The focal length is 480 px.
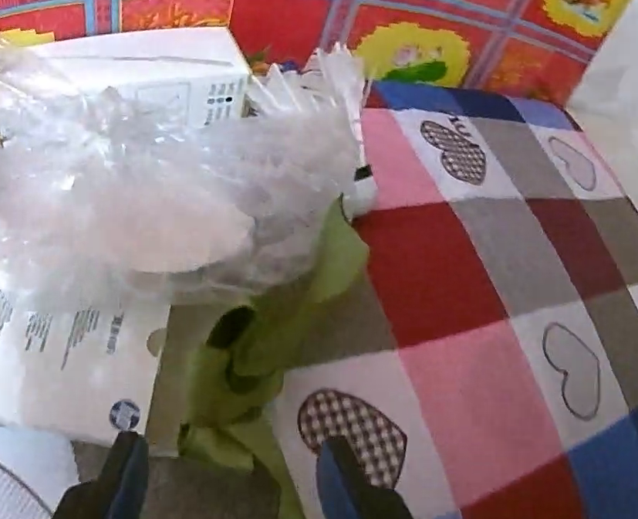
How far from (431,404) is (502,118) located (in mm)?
256

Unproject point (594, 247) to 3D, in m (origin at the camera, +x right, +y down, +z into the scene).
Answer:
(0.204, -0.015, 0.307)

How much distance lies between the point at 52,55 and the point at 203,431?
0.205 m

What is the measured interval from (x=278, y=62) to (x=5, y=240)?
21.5 centimetres

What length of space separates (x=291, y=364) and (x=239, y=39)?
0.651ft

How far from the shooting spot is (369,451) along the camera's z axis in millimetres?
181

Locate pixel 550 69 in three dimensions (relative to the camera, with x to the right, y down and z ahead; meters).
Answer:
(0.223, -0.182, 0.384)

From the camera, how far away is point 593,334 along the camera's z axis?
10.15 inches

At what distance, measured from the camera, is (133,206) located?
0.176 meters

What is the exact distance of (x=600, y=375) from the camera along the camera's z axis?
24.2 centimetres

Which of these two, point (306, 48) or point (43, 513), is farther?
point (306, 48)

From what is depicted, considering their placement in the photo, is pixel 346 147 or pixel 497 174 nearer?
pixel 346 147

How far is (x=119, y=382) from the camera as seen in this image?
5.44 inches

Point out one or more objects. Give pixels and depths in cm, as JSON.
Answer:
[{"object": "plastic bag", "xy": [140, 183], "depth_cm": 18.8}, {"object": "white box", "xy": [17, 337], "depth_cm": 13.4}]

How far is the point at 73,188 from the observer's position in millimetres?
167

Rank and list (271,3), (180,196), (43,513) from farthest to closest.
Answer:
(271,3), (180,196), (43,513)

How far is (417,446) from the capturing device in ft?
0.618

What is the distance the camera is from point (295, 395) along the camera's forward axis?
184 millimetres
